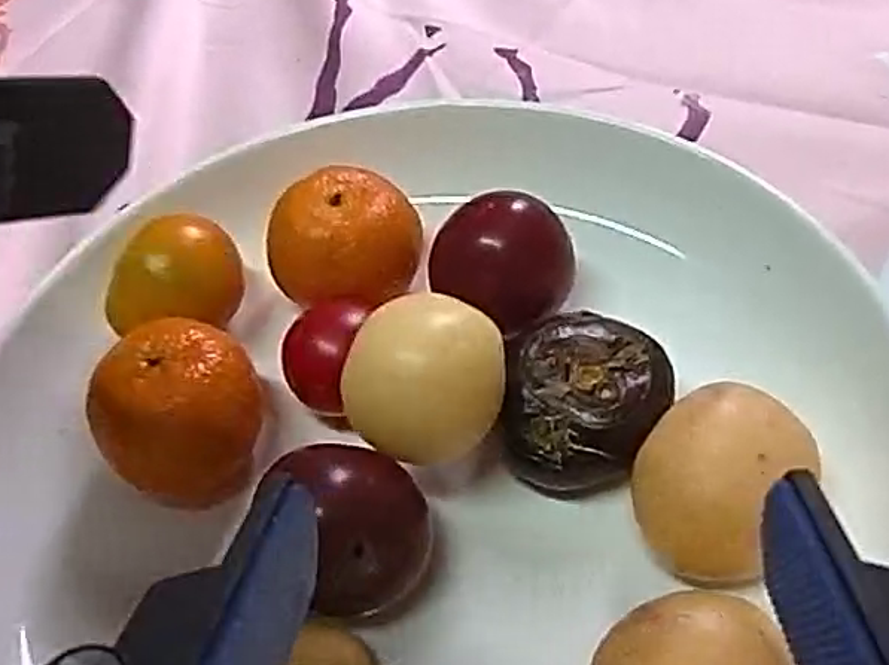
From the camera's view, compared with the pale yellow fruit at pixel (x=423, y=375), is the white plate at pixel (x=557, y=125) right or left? Right.
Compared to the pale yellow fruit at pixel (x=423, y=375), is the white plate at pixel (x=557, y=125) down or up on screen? Up.
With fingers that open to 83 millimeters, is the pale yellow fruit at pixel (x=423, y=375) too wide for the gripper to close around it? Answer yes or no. No.
